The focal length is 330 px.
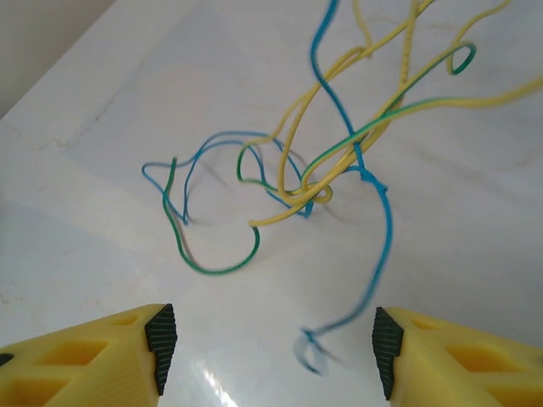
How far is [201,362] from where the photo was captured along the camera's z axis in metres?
0.20

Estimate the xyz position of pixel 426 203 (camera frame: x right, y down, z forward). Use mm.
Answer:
(86, 0, 182)

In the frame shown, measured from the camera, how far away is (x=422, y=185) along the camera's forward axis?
186 millimetres

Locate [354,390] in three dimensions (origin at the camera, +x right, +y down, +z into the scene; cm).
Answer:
(4.1, 9.0, 15.9)

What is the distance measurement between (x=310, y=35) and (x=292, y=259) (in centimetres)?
19.2

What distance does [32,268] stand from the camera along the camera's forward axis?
0.987 feet

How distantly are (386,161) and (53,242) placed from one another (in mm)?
294

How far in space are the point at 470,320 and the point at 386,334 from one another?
9.3 cm

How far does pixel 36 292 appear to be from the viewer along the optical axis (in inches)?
11.20

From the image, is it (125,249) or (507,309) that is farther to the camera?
(125,249)

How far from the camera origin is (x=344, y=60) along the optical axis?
245 mm

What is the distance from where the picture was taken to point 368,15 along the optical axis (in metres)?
0.26

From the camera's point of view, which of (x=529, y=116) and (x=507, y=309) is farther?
(x=529, y=116)

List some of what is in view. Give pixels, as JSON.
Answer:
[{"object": "blue cable", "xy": [316, 349]}]

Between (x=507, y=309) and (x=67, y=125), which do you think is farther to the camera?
(x=67, y=125)

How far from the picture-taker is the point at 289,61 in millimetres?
273

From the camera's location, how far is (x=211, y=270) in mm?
221
